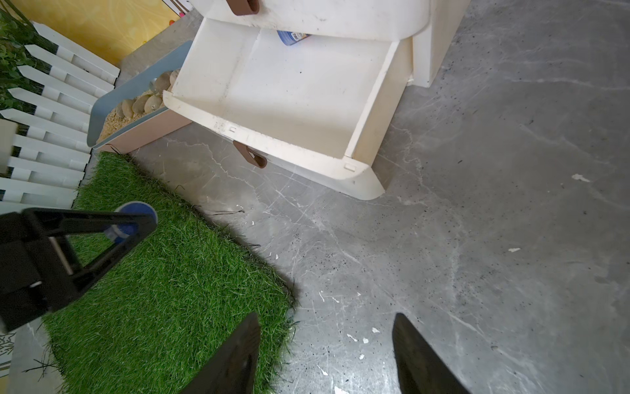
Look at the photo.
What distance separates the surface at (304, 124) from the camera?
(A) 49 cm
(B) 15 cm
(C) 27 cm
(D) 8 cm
(C) 27 cm
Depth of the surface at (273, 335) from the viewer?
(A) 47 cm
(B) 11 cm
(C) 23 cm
(C) 23 cm
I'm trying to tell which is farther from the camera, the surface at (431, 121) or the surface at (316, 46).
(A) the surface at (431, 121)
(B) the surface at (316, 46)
(B) the surface at (316, 46)
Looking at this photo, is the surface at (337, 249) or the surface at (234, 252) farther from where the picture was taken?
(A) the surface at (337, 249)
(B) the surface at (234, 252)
(B) the surface at (234, 252)
